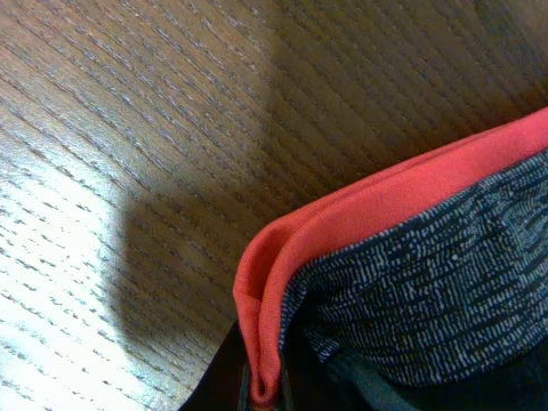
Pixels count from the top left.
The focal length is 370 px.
1. Please give distance of the spot at pixel (169,377) from the spot at pixel (138,191). Measure in centimetres. Tell me briefly.
5.1 centimetres
2. Can you estimate how far the spot at pixel (115,95) is from the spot at pixel (239,61), in centimetres? Tell me briefly.
My estimate is 2.8 centimetres.
3. What's the distance between the spot at pixel (96,111) and the spot at pixel (156,227), in centimetres? Tell me briefly.
Roughly 2.9 centimetres in a straight line.
4. How do the spot at pixel (276,331) and the spot at pixel (169,377) compare, which is closer to the camera? Tell me briefly.
It looks like the spot at pixel (276,331) is nearer.
5. Estimate depth: the spot at pixel (156,227). Measure in centimetres. Tell me briefly.
Its depth is about 8.7 centimetres.
